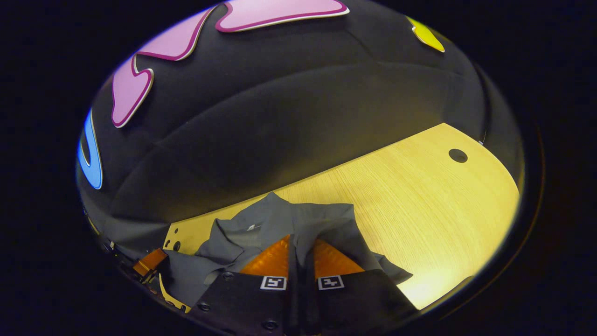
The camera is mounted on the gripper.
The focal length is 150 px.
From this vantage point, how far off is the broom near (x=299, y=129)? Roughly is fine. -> I don't see any broom in this image.
Where in the image do you see a wooden table, and how far from the camera (in cm)? -> (x=419, y=186), 21 centimetres
Work out how far point (x=301, y=213) is from point (x=237, y=194). Roughly is fine. -> about 16 centimetres
Pick the nearer of the garment near (x=261, y=224) and point (x=248, y=206). -> the garment near (x=261, y=224)
